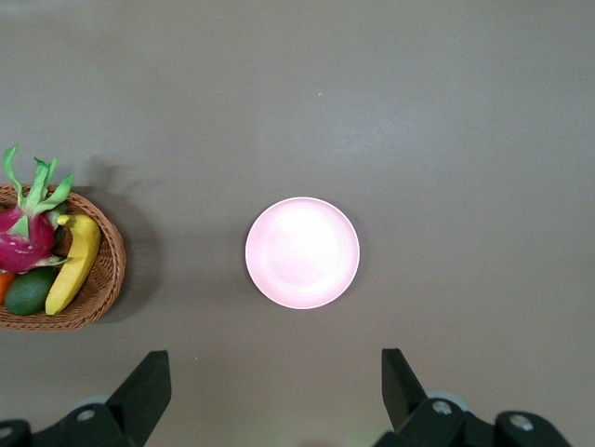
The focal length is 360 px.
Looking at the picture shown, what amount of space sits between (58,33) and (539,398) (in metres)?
1.08

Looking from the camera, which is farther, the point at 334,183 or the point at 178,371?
the point at 178,371

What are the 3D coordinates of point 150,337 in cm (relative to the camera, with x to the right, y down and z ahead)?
(-28.0, 21.0, 67.0)

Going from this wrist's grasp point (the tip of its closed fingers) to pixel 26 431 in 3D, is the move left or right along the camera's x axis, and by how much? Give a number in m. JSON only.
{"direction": "left", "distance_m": 0.064}

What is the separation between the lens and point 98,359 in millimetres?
677

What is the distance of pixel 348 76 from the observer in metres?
0.60

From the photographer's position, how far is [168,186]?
0.63m

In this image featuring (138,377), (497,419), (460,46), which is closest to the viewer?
(497,419)

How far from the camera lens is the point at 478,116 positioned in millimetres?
606

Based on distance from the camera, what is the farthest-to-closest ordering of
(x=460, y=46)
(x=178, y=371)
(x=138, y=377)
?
(x=178, y=371), (x=460, y=46), (x=138, y=377)

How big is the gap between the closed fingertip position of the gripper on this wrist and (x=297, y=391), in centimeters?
57.6

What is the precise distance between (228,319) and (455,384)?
1.454ft

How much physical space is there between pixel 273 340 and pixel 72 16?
65.4cm

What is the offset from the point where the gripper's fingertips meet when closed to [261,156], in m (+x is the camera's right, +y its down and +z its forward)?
(-0.055, -0.177, 0.457)

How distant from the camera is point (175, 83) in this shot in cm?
60.5

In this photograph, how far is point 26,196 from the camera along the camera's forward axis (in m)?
0.56

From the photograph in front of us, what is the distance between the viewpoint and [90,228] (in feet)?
1.90

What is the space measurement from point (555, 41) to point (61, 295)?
36.17 inches

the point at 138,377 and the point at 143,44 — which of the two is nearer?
the point at 138,377

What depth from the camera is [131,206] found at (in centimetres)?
63.6

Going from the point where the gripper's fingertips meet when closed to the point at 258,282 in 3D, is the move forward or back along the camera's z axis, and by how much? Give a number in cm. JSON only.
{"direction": "forward", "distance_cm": 46.6}

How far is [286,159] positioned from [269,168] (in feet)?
0.11

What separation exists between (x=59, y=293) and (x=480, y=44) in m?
0.81

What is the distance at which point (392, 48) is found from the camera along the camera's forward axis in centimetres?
59.3

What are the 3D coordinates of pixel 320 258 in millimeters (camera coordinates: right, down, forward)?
(36, 58, 632)

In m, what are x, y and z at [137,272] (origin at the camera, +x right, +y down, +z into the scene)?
(-0.296, 0.086, 0.653)
